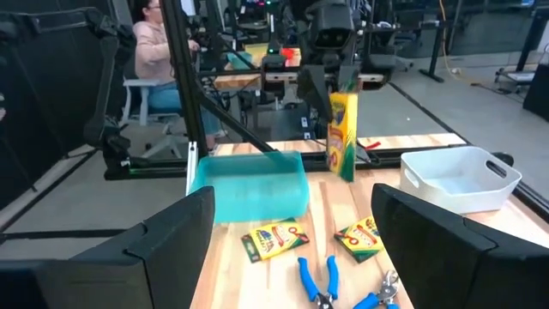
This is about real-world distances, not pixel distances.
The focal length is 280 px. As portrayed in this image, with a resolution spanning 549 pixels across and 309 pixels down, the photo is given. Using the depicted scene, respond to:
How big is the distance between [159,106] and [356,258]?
1957mm

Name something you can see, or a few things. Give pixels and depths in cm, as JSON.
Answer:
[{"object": "yellow-and-green crayon box", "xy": [344, 136], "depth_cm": 33.3}]

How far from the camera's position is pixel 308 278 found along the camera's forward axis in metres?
0.45

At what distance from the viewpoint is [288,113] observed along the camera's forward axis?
2917 mm

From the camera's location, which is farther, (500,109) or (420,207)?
(500,109)

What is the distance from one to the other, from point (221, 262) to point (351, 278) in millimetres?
228

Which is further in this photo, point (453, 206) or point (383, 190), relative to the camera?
point (453, 206)

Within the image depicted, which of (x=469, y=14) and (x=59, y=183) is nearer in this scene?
(x=59, y=183)

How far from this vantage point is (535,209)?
0.56 meters

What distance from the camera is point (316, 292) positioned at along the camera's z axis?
42.6 cm

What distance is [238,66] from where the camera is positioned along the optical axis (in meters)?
1.88

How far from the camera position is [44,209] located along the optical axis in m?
2.03

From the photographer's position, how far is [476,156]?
0.64 meters

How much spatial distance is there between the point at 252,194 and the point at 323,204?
172mm

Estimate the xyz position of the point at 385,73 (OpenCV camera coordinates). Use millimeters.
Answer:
(159, -111, 393)

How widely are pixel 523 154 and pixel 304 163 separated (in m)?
2.47

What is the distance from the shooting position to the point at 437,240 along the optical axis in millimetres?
72

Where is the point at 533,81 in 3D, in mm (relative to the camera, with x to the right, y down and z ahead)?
(2747, -742, 2906)
